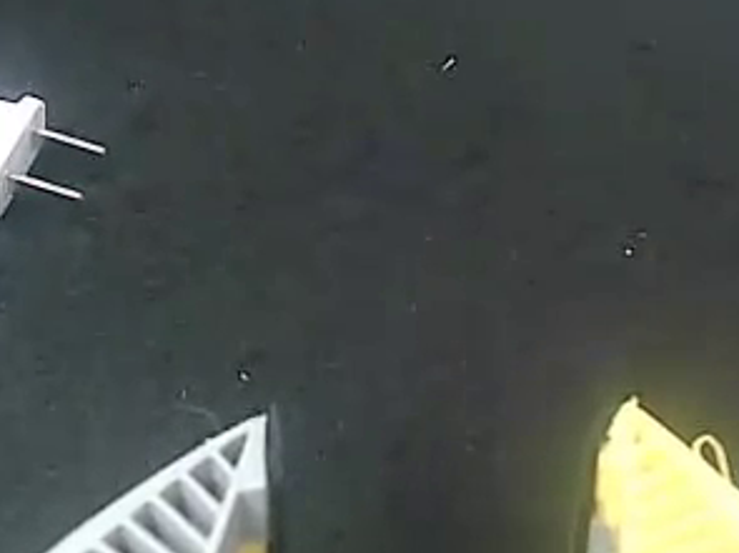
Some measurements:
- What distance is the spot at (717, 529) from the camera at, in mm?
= 99
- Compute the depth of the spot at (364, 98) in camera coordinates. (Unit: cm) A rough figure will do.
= 26
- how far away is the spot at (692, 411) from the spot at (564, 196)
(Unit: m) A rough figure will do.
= 0.06
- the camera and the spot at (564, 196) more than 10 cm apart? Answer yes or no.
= yes
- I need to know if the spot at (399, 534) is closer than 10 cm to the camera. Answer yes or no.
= no
